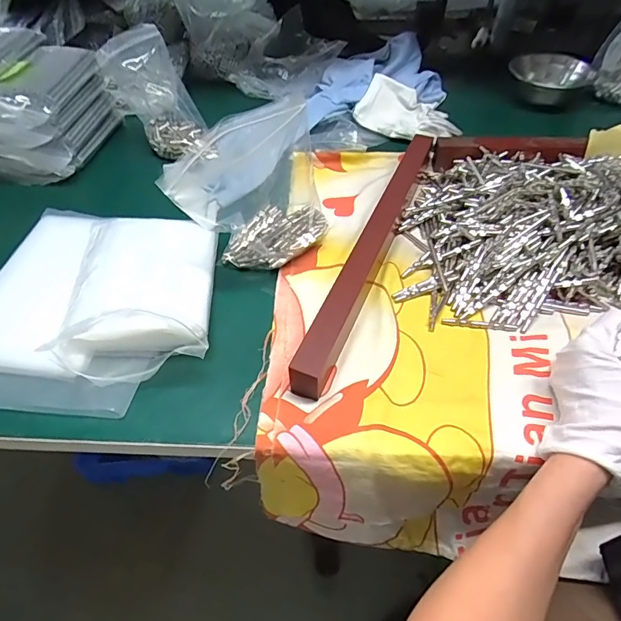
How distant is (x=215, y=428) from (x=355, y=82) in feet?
1.824

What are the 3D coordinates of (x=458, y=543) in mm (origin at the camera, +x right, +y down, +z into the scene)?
(133, 211, 395)

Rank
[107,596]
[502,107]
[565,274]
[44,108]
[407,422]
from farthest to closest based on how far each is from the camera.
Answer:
[107,596], [502,107], [44,108], [565,274], [407,422]

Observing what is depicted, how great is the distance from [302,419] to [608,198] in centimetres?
37.6

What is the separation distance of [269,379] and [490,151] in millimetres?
399

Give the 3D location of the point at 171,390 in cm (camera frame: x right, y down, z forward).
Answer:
(-12.1, 7.0, 37.9)

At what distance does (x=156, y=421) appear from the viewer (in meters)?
0.358

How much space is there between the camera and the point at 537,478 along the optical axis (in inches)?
11.69

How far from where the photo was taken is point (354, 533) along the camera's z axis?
0.401 metres

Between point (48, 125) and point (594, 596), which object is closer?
point (594, 596)

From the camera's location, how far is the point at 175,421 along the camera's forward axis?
0.360m

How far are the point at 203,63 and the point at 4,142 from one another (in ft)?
1.123

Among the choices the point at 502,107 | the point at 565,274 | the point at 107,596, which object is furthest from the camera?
the point at 107,596

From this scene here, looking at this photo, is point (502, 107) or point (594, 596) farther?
point (502, 107)

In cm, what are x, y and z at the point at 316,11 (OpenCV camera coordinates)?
(1.2, -60.0, 87.5)

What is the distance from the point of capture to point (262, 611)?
0.962 metres

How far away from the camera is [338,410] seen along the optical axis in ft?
1.147

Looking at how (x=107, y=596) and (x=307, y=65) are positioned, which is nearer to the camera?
(x=307, y=65)

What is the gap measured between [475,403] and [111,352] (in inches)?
12.53

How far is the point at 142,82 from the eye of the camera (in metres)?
0.694

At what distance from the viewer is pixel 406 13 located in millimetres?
871

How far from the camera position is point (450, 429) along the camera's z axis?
34.4cm

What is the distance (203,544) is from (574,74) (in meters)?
1.169
